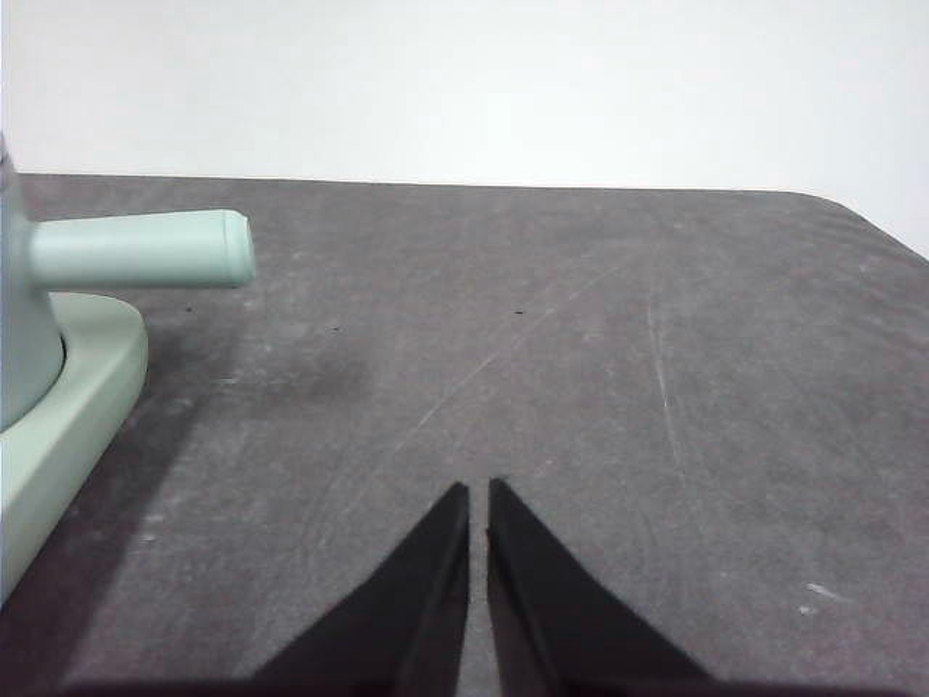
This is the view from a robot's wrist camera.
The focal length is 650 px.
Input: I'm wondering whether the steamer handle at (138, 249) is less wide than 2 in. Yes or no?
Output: Yes.
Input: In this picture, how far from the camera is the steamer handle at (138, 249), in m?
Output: Around 0.253 m.
